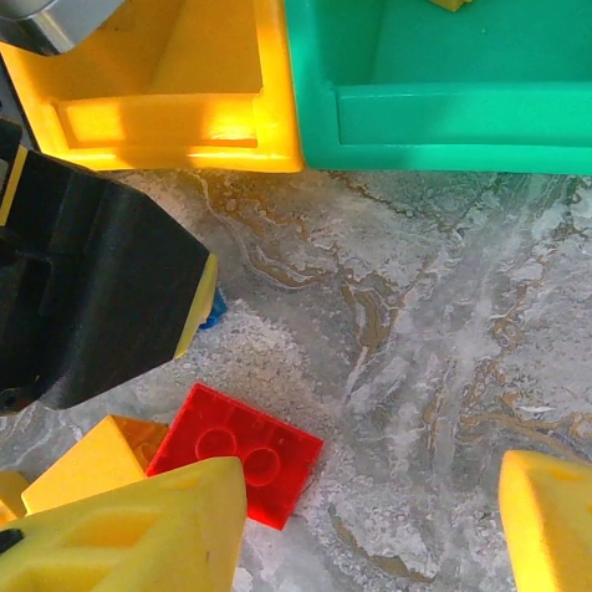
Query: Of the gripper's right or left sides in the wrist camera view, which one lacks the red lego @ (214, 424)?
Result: right
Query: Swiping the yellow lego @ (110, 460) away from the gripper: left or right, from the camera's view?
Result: left
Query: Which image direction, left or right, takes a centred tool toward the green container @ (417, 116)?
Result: right
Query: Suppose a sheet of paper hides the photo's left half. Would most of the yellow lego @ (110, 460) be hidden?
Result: yes
